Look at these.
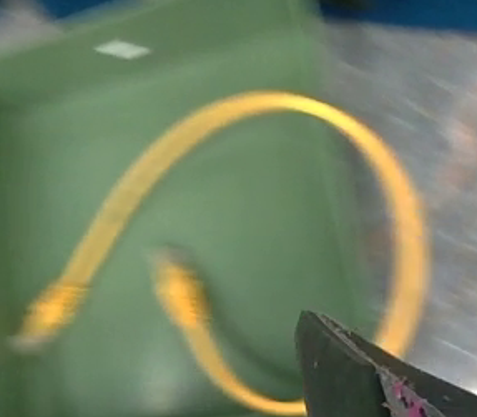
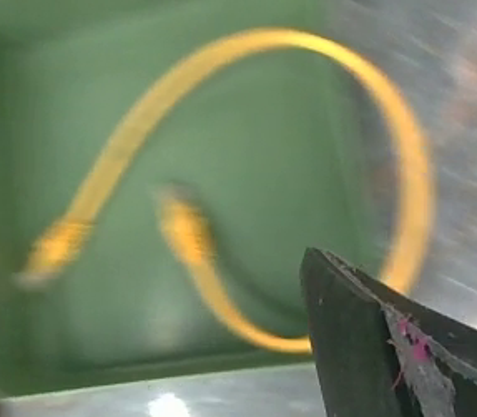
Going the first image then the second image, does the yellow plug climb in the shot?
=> yes
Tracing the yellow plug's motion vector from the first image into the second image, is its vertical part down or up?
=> up
